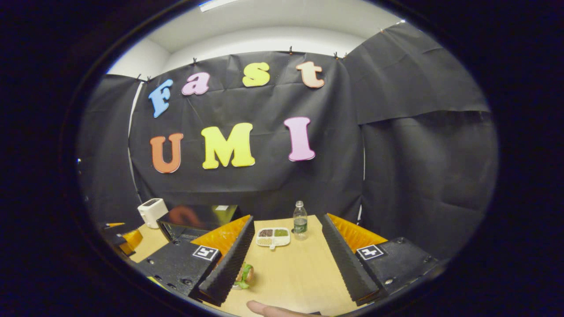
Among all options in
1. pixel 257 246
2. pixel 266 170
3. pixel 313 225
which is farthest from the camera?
pixel 266 170

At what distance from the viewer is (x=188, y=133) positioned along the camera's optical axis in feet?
2.600

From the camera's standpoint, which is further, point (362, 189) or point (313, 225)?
point (362, 189)

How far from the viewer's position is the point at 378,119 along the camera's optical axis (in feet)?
2.276

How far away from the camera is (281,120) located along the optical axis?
2.905ft

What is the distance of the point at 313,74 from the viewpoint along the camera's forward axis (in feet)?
2.852

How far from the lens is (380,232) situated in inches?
25.49

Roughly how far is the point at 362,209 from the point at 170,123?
1.581 meters

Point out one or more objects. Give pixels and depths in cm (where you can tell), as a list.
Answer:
- divided snack dish (273, 237): 59.3 cm
- sandwich (245, 275)
- water bottle (300, 220)
- wooden table (303, 273)
- oven (198, 218)

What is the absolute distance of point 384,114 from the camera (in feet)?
2.085

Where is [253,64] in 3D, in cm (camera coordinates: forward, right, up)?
(83.1, -23.6, 85.5)

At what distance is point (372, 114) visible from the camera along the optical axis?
0.734 metres

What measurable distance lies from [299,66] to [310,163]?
0.857 m

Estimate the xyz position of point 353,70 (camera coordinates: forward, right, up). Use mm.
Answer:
(789, 552, 815)

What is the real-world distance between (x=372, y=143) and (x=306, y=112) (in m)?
0.502

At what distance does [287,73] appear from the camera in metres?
0.867

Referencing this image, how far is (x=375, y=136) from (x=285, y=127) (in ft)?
1.948

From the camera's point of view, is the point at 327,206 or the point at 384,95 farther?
the point at 327,206
